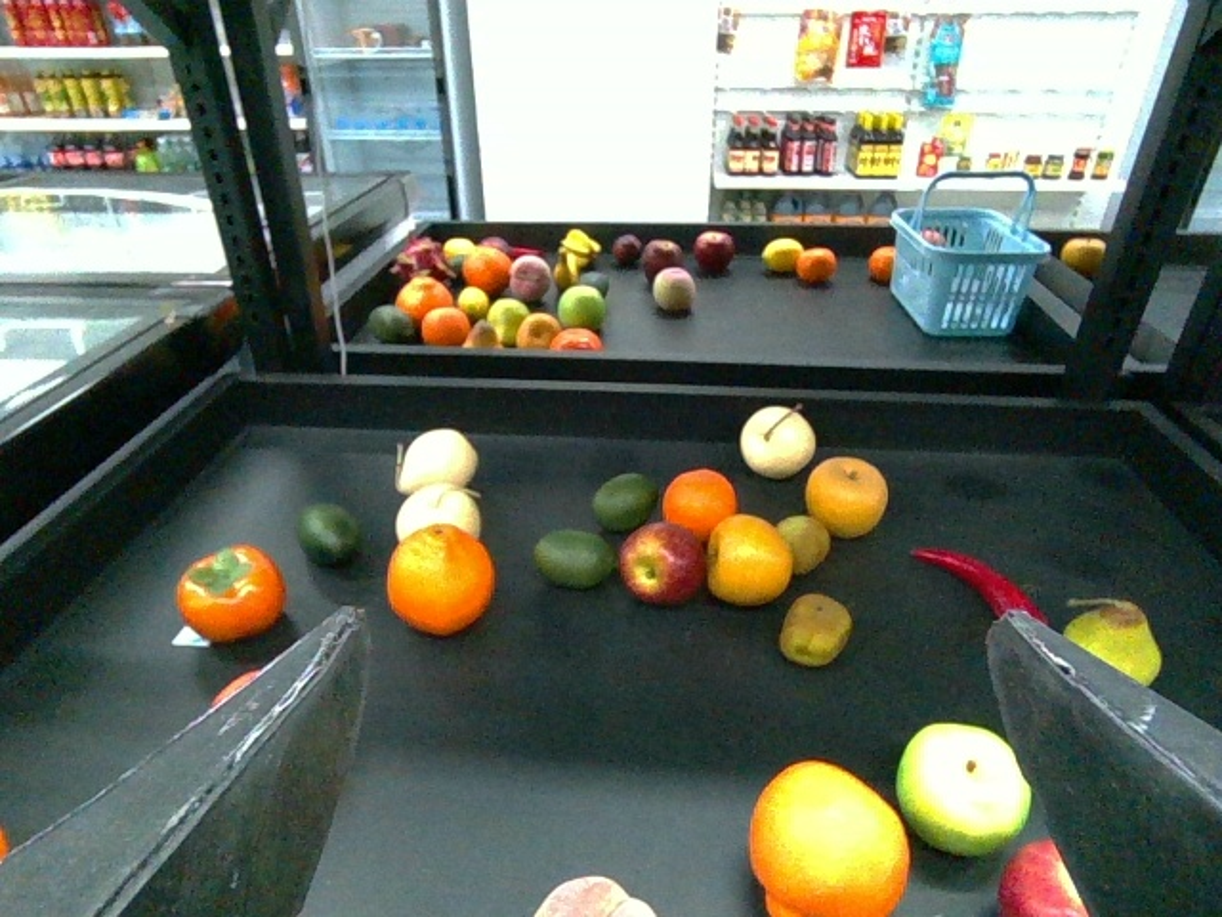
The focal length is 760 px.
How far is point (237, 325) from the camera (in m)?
1.129
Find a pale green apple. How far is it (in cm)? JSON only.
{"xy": [961, 784], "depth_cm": 50.5}
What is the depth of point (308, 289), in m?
1.007
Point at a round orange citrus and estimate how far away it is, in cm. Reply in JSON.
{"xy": [443, 574], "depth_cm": 66.7}
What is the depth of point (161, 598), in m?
0.744
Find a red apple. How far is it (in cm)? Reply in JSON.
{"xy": [663, 568], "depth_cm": 71.0}
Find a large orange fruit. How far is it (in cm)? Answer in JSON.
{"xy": [825, 841], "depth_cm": 45.1}
